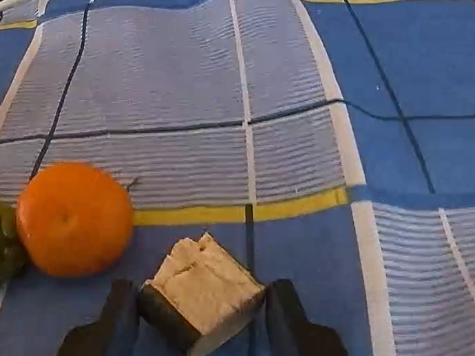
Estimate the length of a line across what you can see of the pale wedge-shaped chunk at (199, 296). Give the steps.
True span: about 2.9 cm
Opposite edges: (163, 334), (235, 259)
Apparent span = sqrt((235 - 163)^2 + (334 - 259)^2) = 104 px
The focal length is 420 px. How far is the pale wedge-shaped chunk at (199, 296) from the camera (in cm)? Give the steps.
Distance = focal length * true span / apparent span = 420 * 2.9 / 104 = 11.7 cm
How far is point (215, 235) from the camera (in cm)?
15.0
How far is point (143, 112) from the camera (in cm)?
19.6
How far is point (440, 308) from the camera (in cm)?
11.8
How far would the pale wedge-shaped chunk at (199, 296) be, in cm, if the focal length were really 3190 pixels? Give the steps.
Distance = focal length * true span / apparent span = 3190 * 2.9 / 104 = 89.0 cm
